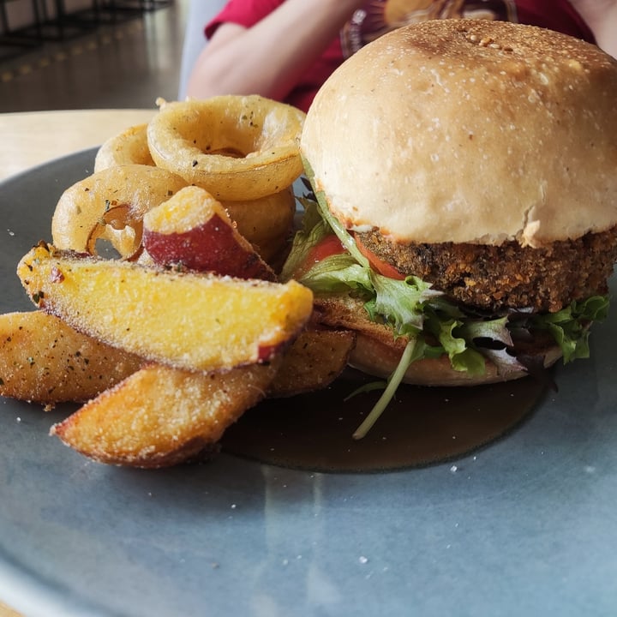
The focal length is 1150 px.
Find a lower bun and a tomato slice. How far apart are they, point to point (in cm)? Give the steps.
Lower bun: at (391, 349), depth ≈ 41.7 cm
Tomato slice: at (338, 248), depth ≈ 44.6 cm
Gap across the image ≈ 4.2 cm
Depth gap = 44.6 - 41.7 = 2.9 cm
Distance = √(gap across the image² + depth gap²) = √(4.2² + 2.9²) = 5.1 cm
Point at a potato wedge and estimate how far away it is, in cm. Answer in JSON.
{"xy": [166, 309], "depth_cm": 34.4}
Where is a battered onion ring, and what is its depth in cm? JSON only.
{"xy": [230, 145], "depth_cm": 47.3}
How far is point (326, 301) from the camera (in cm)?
42.2
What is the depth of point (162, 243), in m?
0.357
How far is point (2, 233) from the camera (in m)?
0.493
